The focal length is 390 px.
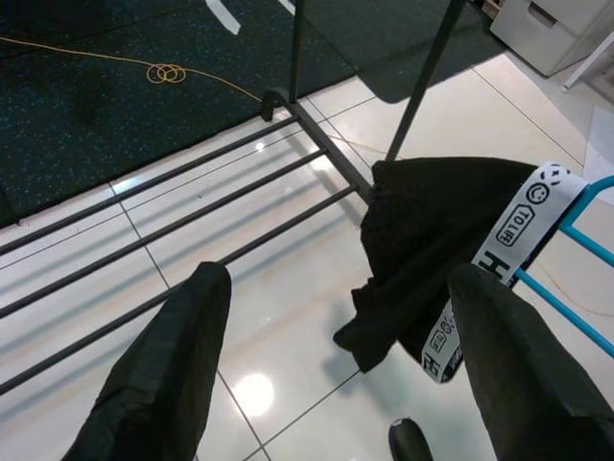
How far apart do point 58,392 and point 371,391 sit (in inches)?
21.77

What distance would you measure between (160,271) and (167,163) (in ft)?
0.883

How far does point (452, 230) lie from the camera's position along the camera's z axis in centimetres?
37.0

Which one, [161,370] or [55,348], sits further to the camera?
[55,348]

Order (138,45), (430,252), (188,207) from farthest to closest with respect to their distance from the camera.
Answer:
(138,45) > (188,207) > (430,252)

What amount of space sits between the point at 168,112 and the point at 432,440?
0.923 meters

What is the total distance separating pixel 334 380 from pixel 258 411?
149mm

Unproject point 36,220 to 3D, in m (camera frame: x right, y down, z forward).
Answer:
(-0.570, -0.019, 0.799)

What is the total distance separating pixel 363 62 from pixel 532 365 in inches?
47.40

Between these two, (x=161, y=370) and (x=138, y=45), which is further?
(x=138, y=45)

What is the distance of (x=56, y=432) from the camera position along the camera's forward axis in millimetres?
632

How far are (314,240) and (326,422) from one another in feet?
1.196

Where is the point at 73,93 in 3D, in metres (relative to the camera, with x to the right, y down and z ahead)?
(-0.581, -0.331, 0.939)

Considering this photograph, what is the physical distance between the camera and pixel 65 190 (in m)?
0.826

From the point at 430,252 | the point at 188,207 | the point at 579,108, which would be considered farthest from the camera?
the point at 579,108

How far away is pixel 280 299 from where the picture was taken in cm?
79.1

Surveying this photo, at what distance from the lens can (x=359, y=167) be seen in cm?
98.1

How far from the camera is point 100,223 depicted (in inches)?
32.26

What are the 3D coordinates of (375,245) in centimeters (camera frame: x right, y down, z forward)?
(7.5, 1.9, 45.3)

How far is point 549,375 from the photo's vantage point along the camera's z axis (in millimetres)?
68

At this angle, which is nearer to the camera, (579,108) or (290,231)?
(290,231)

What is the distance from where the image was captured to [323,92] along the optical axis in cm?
108.6

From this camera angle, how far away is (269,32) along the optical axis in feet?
3.727
